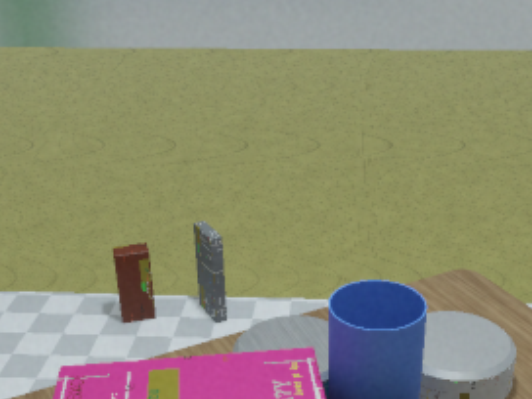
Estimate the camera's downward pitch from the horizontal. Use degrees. 24
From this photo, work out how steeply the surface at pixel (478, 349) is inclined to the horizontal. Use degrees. 0
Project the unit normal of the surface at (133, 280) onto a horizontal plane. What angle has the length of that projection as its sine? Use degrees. 90
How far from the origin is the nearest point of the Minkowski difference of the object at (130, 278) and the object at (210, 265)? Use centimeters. 3.8
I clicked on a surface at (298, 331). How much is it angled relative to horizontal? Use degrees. 0
